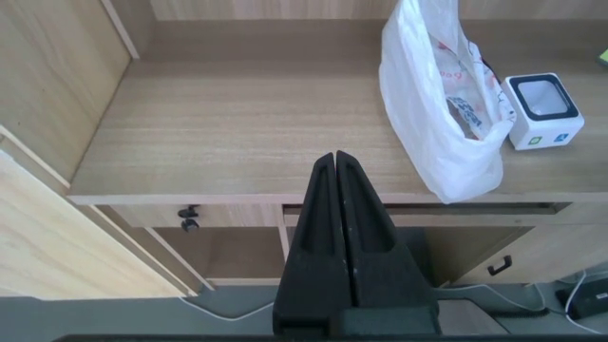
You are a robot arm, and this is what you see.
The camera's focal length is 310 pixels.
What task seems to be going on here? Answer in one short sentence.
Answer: A gripper seems to be reaching toward a wooden desk, perhaps to handle something on it, but the exact task isn't clear.
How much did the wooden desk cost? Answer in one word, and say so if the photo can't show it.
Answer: Unknown
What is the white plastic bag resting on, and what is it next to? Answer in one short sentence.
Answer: The white plastic bag is on the wooden desk, next to a small white box-shaped device.
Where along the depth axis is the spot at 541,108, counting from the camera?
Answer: 48.2 cm
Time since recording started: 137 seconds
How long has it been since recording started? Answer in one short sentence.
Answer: It has been 137 seconds since recording started.
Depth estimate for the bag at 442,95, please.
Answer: 40.2 cm
